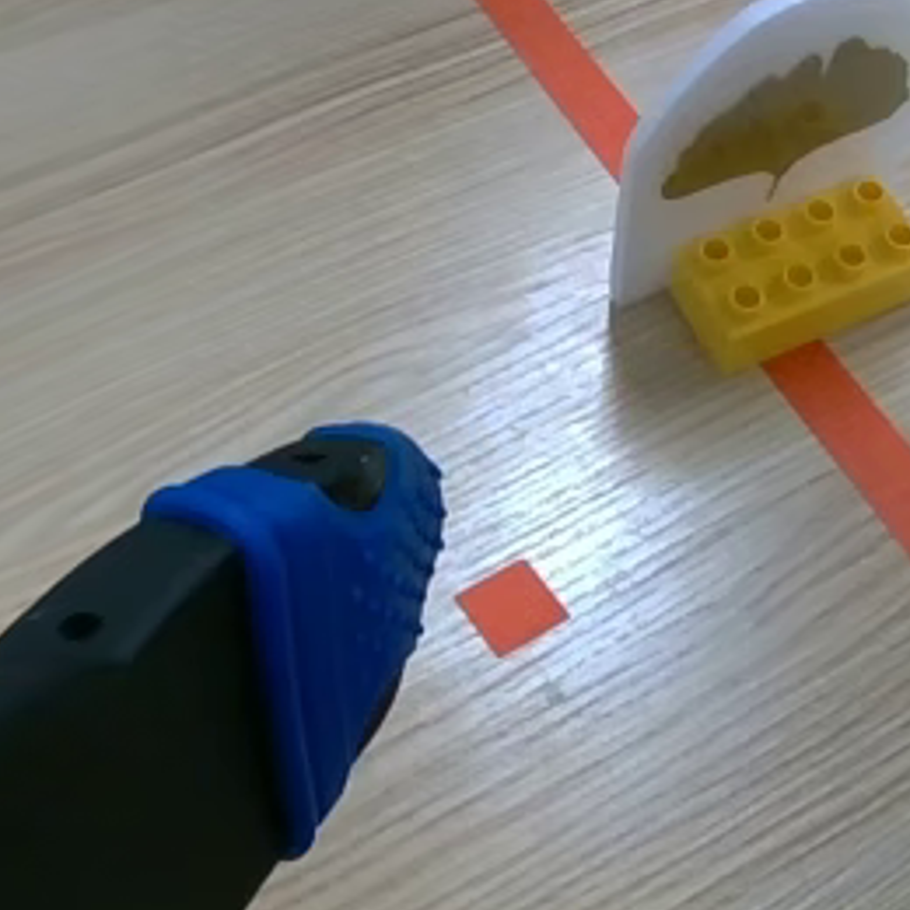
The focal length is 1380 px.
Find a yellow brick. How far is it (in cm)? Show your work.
Pixel: (796, 274)
Endpoints: (774, 206), (827, 332)
Size in pixels = √((827 − 774)² + (332 − 206)²) = 137 px
Physical size ≈ 3.7 cm
Distance from the camera = focal length × physical size ÷ size in pixels = 1380 × 3.7 ÷ 137 = 37.3 cm
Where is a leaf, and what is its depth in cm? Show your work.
Pixel: (813, 103)
Endpoints: (662, 195), (896, 56)
Size in pixels = √((896 − 662)² + (195 − 56)²) = 272 px
Physical size ≈ 6.8 cm
Distance from the camera = focal length × physical size ÷ size in pixels = 1380 × 6.8 ÷ 272 = 34.5 cm
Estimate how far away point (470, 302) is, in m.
0.381
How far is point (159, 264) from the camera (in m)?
0.380
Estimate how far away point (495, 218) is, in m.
0.397
